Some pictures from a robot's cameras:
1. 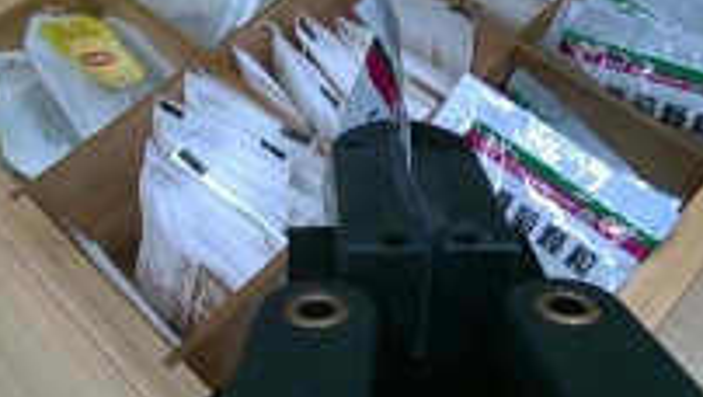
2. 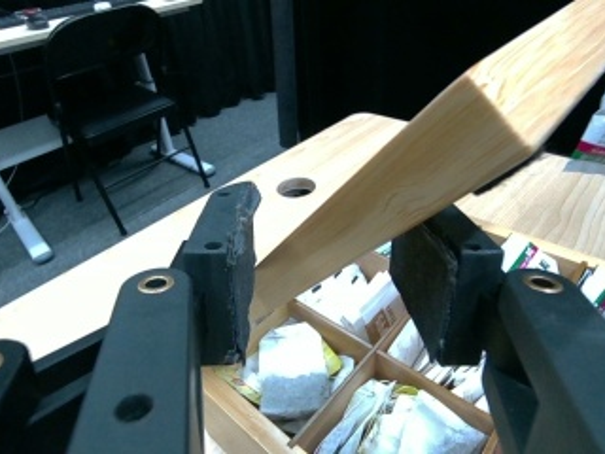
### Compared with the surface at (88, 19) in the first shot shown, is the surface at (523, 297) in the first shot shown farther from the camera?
no

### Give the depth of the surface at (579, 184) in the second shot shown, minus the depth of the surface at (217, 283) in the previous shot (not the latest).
0.268 metres

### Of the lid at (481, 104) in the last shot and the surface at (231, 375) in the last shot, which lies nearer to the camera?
the lid at (481, 104) in the last shot

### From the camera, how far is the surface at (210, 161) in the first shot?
around 0.219 metres

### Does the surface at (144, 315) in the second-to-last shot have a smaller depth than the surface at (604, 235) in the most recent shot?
yes

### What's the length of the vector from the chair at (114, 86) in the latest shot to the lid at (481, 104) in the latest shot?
around 2.075 metres

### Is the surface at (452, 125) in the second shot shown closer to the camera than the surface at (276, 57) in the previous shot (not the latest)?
yes

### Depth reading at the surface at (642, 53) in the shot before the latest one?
around 0.231 metres

